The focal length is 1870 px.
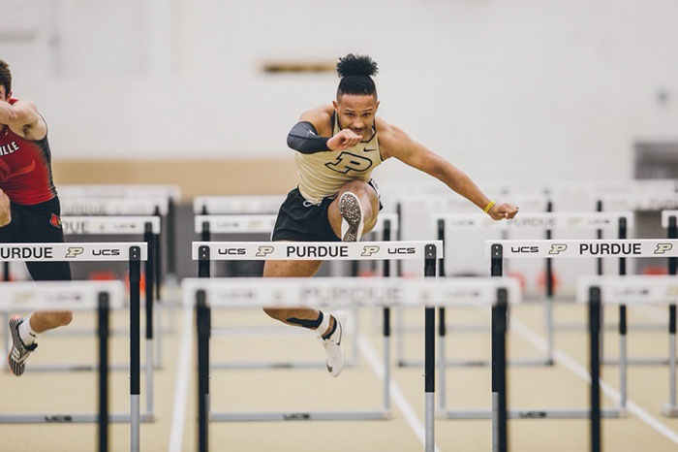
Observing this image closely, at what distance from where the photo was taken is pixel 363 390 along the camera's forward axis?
48.5 ft

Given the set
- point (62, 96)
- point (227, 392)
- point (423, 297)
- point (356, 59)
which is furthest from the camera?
point (62, 96)

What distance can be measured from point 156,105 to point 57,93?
4.51 ft

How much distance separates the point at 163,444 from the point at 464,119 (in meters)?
15.6

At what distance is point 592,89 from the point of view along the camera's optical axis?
26.8 m

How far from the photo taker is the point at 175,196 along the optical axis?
69.1 feet

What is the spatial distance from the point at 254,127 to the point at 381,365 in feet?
32.4

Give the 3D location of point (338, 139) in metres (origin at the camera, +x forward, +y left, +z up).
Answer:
(8.98, 0.00, 0.42)

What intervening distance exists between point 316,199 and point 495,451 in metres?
2.10

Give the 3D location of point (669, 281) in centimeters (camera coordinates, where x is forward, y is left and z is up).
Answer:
(768, -136, -23)

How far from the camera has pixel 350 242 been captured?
9437 millimetres

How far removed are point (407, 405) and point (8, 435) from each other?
314 centimetres

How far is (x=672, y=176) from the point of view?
27406 mm

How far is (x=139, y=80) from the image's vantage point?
1011 inches

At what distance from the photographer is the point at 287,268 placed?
10.8 meters

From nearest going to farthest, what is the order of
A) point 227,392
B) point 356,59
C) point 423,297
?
point 423,297 → point 356,59 → point 227,392

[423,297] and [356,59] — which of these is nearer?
[423,297]

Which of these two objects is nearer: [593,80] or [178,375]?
[178,375]

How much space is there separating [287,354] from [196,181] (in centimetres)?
839

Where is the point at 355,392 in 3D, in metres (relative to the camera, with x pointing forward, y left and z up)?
(14.63, -0.13, -1.30)

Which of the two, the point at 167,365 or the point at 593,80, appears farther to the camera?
the point at 593,80

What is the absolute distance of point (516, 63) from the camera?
88.3 ft

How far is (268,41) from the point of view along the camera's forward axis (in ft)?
89.6
